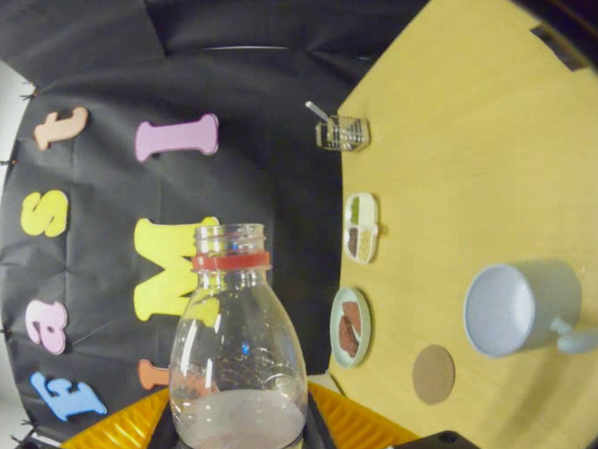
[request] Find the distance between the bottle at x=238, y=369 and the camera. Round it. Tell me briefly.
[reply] Roughly 9 centimetres.
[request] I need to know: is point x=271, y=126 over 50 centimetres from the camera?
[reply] yes
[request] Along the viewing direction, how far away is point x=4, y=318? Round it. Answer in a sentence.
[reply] That's 71 centimetres.
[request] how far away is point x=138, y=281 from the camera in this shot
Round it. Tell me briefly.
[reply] Somewhere near 80 centimetres.
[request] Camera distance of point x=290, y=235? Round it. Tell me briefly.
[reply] 84 centimetres.
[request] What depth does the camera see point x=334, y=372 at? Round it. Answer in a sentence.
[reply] It's roughly 75 centimetres from the lens.
